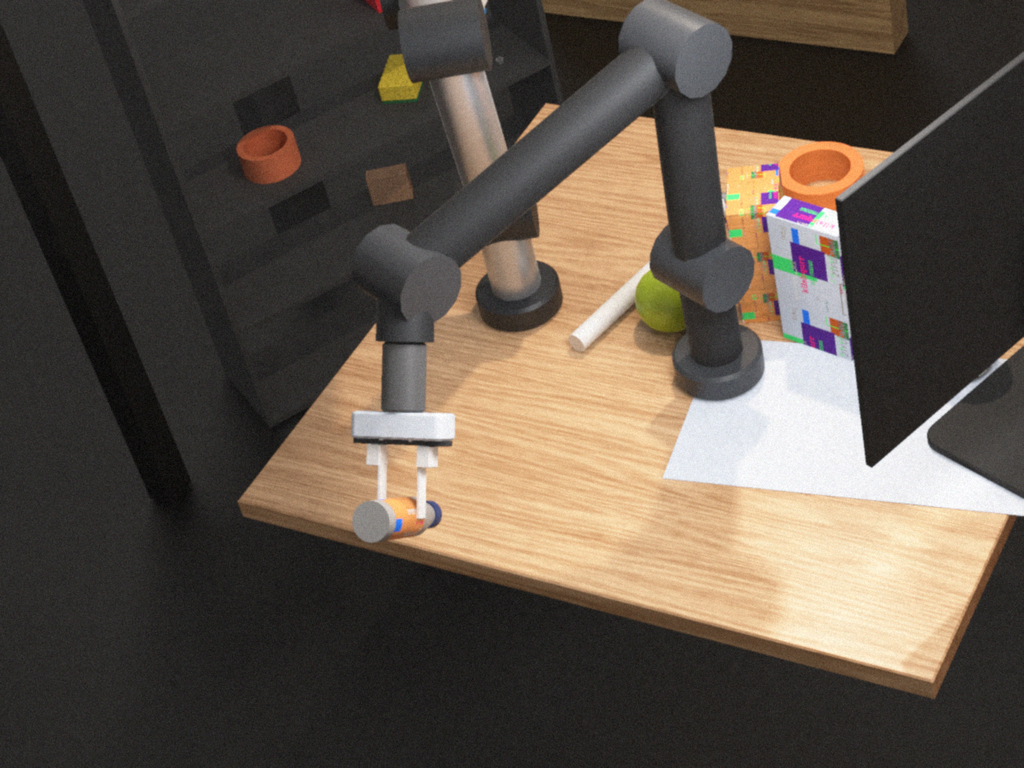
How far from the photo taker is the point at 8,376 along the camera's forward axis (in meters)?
3.983

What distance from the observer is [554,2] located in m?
4.523

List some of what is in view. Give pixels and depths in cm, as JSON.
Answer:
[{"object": "box", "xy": [810, 276], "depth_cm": 235.8}, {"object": "bottle", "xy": [393, 519], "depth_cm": 213.3}]

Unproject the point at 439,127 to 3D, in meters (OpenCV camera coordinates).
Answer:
(-0.147, -0.524, 4.317)

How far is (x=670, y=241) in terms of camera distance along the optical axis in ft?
7.606

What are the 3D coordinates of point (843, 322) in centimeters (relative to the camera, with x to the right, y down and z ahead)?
(37.2, -6.9, 237.3)

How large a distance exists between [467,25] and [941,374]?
0.611 m

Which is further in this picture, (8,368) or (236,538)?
(8,368)

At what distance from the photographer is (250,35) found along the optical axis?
3469mm

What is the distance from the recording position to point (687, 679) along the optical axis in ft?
10.261

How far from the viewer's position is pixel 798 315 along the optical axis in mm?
2416

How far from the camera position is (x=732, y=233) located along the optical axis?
2.403m

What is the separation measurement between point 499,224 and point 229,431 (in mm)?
1674

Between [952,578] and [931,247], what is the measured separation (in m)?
0.366

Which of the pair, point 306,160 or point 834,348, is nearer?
point 834,348

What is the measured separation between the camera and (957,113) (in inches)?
75.68

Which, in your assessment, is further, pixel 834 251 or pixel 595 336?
pixel 595 336

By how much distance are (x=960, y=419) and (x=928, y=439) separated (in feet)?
0.147
